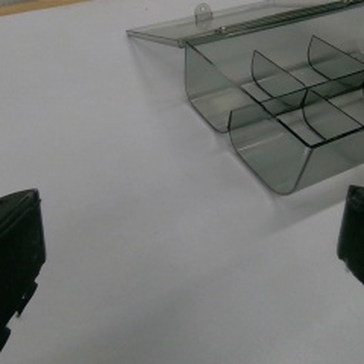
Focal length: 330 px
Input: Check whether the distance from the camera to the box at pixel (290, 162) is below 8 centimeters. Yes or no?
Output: no
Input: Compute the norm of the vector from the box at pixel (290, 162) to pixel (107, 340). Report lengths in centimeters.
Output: 12.4 centimeters or so.
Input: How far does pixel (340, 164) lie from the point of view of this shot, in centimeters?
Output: 19.1 centimeters or so.
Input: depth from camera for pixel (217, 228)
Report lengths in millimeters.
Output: I'd estimate 179 millimeters.
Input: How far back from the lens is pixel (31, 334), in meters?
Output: Looks like 0.136 meters.
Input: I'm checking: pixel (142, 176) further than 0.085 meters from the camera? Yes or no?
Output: yes
